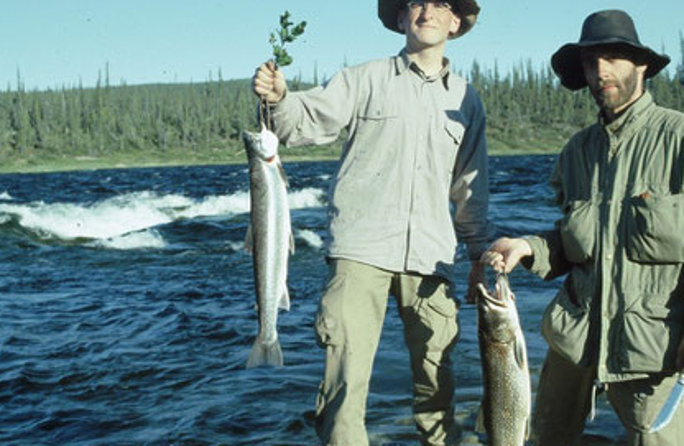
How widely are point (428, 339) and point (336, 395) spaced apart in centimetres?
62

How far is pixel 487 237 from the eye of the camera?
16.1 feet

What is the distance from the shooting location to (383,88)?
15.0 ft

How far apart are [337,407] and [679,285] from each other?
187 cm

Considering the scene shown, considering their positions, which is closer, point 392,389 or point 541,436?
point 541,436

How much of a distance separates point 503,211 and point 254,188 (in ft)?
84.0

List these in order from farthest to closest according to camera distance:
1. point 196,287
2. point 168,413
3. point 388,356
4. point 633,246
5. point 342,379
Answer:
1. point 196,287
2. point 388,356
3. point 168,413
4. point 342,379
5. point 633,246

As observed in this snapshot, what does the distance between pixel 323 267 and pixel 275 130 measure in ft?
43.6

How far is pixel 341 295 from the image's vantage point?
172 inches

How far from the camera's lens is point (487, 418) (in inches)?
158

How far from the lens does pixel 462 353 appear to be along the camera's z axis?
1002cm

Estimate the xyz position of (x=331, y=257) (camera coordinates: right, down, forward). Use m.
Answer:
(-0.06, 0.19, 4.48)

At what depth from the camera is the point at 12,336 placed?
11.8 metres

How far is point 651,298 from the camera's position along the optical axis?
3.56 meters

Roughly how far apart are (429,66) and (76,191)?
151 ft

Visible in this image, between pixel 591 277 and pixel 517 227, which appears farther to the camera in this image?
pixel 517 227

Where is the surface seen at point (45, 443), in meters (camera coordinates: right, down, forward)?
(-2.71, 2.02, 7.53)

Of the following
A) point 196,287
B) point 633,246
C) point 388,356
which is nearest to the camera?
point 633,246

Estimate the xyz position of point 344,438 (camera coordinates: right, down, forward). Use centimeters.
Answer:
(1, 115, 427)

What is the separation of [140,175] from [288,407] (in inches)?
2795

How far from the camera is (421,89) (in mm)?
4597

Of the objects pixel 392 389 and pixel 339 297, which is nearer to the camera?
pixel 339 297

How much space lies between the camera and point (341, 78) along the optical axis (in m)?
4.54
